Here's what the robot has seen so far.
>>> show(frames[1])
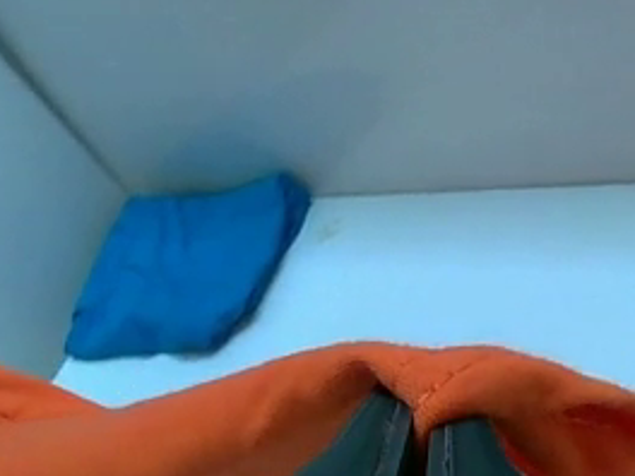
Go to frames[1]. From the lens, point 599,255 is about 78.0 centimeters away.
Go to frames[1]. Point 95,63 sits 98.3 centimeters from the camera.
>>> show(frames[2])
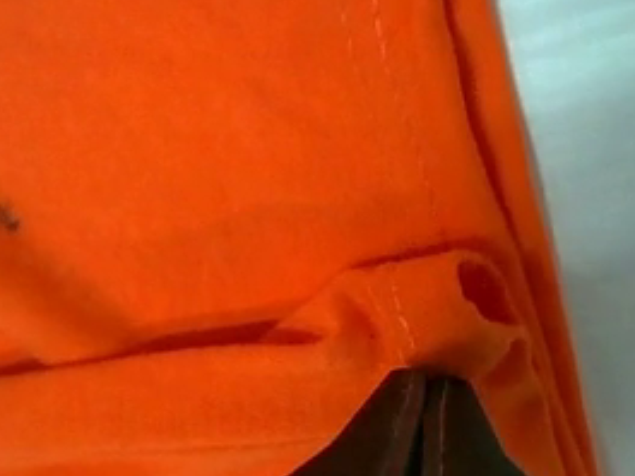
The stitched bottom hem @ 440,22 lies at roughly 13.2 centimeters from the camera.
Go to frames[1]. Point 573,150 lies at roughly 80.6 centimeters from the camera.
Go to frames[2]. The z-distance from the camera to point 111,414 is 18.6 centimeters.
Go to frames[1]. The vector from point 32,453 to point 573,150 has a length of 69.1 centimeters.
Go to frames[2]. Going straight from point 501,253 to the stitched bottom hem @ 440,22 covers 3.7 centimeters.
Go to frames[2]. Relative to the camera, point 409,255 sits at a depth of 15.4 centimeters.
